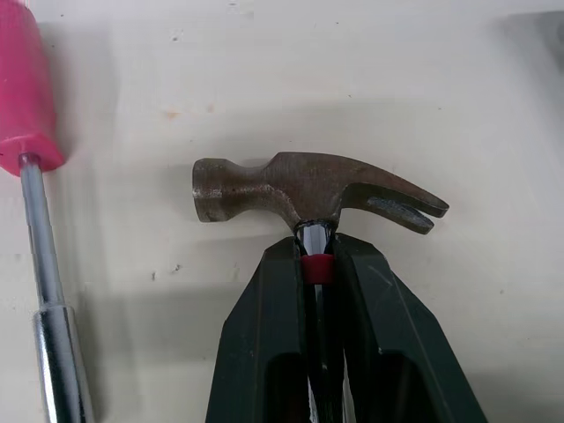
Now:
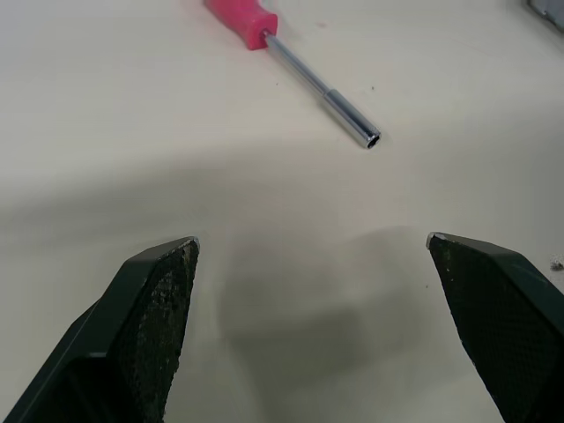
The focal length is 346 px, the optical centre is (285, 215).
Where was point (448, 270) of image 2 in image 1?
on the gripper
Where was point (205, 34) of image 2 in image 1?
out of view
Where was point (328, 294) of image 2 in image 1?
out of view
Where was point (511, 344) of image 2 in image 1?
on the gripper
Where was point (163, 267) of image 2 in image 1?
on the gripper
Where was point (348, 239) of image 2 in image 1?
out of view
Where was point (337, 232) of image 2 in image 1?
out of view
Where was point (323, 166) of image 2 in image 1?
out of view
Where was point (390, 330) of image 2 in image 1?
out of view
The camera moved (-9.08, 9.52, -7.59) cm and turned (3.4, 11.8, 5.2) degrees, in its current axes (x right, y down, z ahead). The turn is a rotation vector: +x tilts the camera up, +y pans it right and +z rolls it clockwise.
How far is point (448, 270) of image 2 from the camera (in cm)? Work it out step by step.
Same point in image 1: it moves with the camera, so can't triangulate
Estimated depth ≈ 9.3 cm
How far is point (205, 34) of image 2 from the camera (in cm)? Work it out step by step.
Same point in image 1: out of view, so can't triangulate
Estimated depth ≈ 16.2 cm
